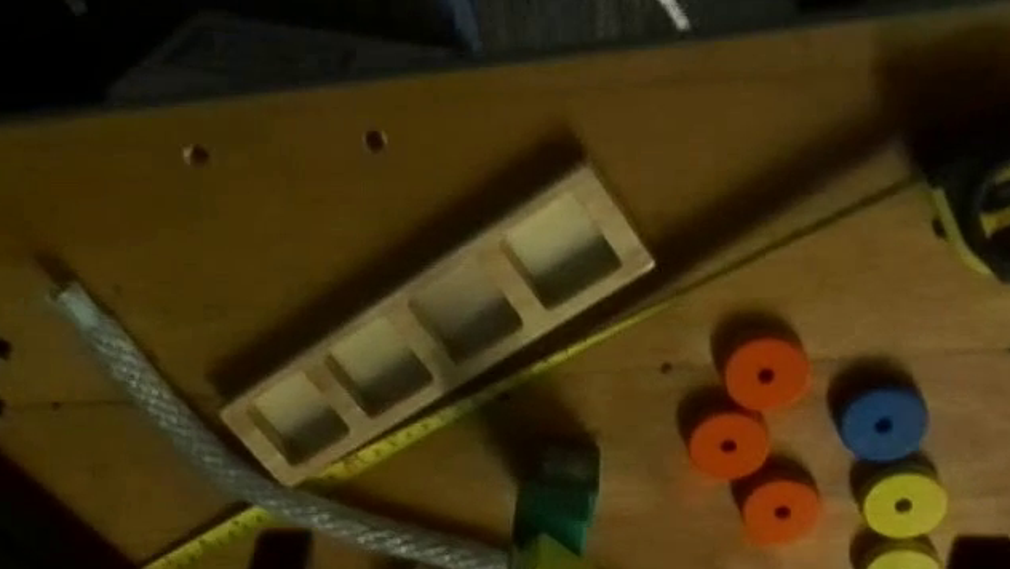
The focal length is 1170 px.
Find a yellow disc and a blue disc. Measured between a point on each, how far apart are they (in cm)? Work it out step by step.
Yellow disc: at (900, 497), depth ~ 52.9 cm
Blue disc: at (879, 422), depth ~ 51.2 cm
Gap in the image plane ~ 3.8 cm
Depth gap = 52.9 - 51.2 = 1.7 cm
Total distance = sqrt(gap in the image plane**2 + depth gap**2) = sqrt(3.8**2 + 1.7**2) = 4.2 cm
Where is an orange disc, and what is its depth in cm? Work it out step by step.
Location: (766, 374)
Opposite edges: (724, 374), (809, 374)
Size in pixels = 809 - 724 = 85 px
True size ~ 3.6 cm
Depth = focal length * true size / size in pixels = 1170 * 3.6 / 85 = 49.6 cm
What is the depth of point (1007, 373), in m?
0.506
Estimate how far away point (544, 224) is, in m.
0.498
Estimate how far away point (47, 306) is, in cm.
57.1
